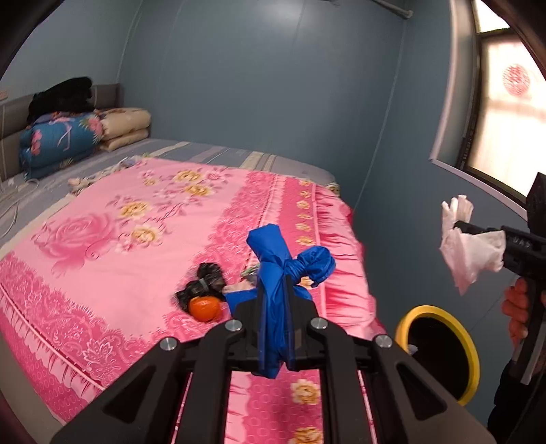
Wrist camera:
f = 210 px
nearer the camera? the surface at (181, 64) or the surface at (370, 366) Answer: the surface at (370, 366)
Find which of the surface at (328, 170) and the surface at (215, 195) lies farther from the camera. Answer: the surface at (328, 170)
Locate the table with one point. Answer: table not visible
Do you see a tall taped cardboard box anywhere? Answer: no
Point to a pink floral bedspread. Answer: (113, 246)
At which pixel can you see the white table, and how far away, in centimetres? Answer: not found
